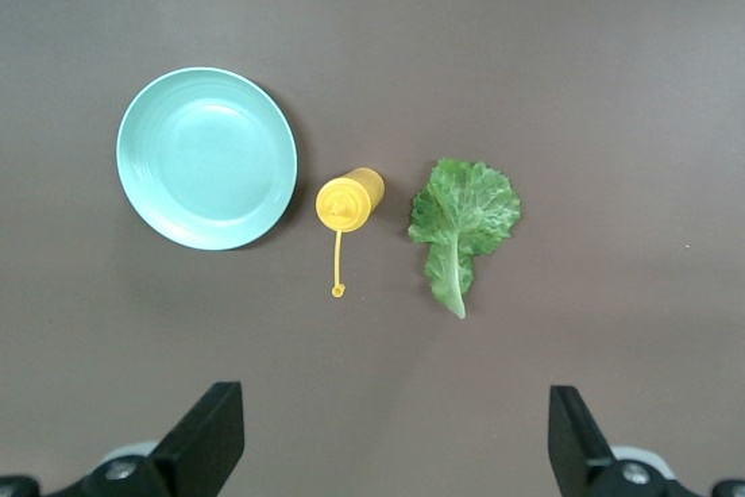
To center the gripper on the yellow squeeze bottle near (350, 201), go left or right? Left
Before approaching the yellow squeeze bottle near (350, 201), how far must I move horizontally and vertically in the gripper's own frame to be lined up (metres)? Left: 0.059 metres, then up: 0.031 metres
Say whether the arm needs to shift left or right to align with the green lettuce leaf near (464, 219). Right
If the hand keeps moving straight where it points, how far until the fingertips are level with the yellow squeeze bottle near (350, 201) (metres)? 0.289 metres
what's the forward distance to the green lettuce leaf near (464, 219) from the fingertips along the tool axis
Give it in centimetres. 41.5 centimetres
